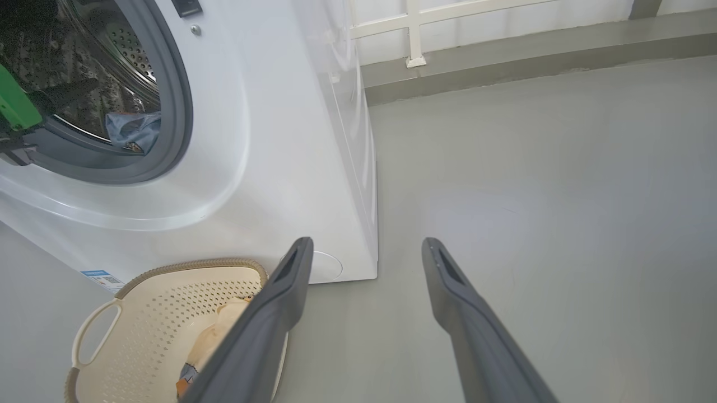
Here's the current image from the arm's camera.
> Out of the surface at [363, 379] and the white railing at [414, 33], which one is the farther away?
white railing at [414, 33]
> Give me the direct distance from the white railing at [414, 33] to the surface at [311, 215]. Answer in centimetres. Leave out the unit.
83.3
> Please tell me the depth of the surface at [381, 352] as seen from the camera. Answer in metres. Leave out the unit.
0.420
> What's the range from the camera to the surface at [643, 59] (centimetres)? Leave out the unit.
84.5
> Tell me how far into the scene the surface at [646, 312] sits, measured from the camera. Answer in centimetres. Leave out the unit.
37.4
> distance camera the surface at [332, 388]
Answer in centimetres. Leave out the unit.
40.0
